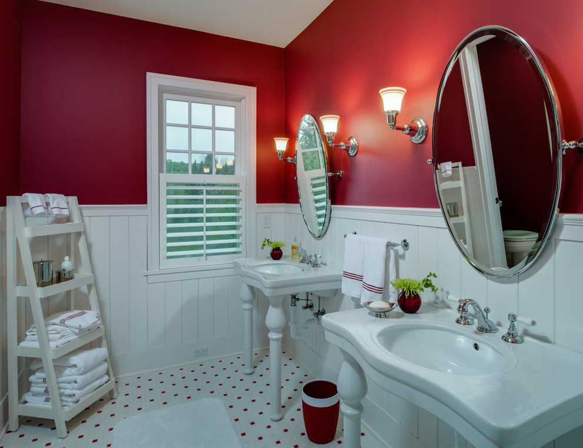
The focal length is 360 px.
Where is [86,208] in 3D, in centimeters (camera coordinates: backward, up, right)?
(-251, 11, -142)

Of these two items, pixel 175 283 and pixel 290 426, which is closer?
pixel 290 426

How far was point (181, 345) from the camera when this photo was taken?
9.22ft

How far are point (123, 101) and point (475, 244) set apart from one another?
2466mm

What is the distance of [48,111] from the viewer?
7.95 ft

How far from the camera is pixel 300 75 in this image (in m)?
2.86

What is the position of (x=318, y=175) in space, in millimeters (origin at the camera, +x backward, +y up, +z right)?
(-2482, 333, 184)

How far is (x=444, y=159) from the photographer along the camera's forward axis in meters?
1.50

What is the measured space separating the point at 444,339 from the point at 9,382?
7.54 ft

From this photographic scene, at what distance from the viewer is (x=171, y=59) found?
8.98ft

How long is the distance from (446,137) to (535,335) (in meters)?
0.80

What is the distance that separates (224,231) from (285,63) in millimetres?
1536

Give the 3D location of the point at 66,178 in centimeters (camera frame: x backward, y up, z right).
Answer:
(-247, 31, -153)

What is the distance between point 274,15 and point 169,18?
77cm

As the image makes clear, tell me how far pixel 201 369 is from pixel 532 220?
2.42 m

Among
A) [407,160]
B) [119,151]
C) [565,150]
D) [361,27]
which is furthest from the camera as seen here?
[119,151]

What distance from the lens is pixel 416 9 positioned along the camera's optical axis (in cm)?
170

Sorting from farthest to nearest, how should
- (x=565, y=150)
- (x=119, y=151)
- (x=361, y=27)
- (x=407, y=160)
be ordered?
(x=119, y=151), (x=361, y=27), (x=407, y=160), (x=565, y=150)

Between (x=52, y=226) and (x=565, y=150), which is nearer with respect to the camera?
(x=565, y=150)

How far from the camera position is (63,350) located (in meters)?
2.03

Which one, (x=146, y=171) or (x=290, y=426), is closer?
(x=290, y=426)

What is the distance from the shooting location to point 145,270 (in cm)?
269

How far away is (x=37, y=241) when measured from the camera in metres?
2.31
